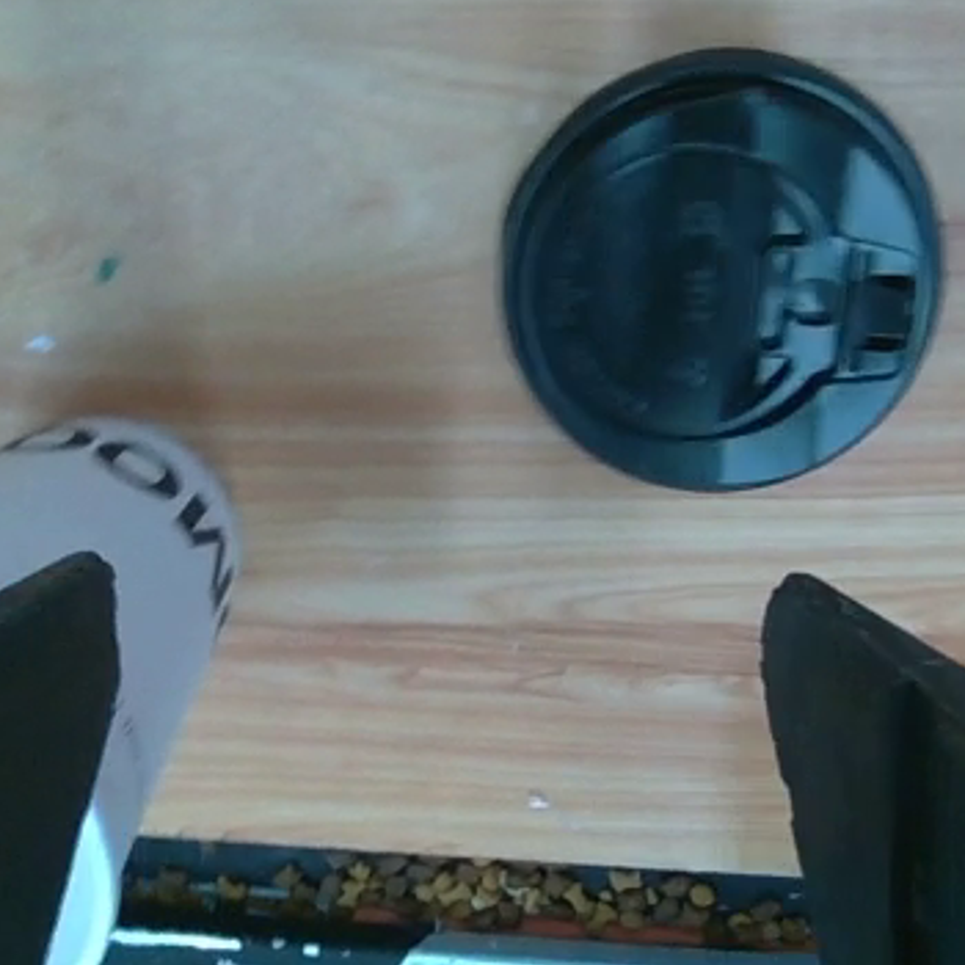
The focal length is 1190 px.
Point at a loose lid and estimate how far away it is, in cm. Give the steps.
Location: (726, 268)
Opposite edges: (503, 271), (941, 271)
Size in pixels = 941 - 503 = 438 px
Actual size ≈ 8.5 cm
Depth = focal length * actual size / size in pixels = 1190 * 8.5 / 438 = 23.1 cm
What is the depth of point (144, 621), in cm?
21.7
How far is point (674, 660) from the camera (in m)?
0.281
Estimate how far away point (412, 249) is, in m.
0.252
